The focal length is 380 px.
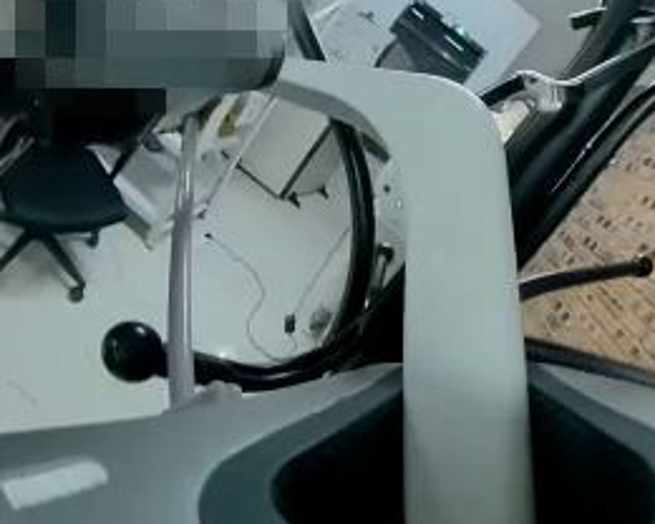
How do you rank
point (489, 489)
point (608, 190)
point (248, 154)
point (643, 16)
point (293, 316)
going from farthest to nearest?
point (248, 154), point (293, 316), point (608, 190), point (643, 16), point (489, 489)

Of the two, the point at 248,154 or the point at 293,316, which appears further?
the point at 248,154

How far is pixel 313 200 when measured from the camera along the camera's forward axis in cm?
381.1

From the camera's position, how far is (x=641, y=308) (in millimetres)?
964

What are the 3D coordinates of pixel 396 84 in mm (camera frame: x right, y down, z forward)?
(20, -57, 113)

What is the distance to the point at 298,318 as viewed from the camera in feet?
7.75

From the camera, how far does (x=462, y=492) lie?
3.34 inches

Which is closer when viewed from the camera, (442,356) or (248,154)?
(442,356)

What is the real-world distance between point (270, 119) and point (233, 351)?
2057 mm

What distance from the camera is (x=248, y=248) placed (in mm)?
2634

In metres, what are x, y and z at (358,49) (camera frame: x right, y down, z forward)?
(0.166, -1.702, 2.820)

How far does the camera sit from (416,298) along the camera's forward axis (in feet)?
0.32

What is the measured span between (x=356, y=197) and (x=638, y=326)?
1227 mm

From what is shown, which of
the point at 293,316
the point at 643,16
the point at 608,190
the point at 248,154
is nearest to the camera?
the point at 643,16

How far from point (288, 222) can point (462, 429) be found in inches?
124.11

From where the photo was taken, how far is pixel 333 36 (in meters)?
2.83

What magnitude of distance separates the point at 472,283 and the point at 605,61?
125mm

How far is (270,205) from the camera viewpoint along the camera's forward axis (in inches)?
128.77

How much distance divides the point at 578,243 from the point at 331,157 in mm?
2616

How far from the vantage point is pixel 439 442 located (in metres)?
0.09

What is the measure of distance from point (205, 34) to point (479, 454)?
14.1 cm

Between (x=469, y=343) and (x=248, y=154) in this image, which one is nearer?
(x=469, y=343)

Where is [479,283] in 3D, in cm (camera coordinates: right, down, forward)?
(3.7, 0.6, 9.2)
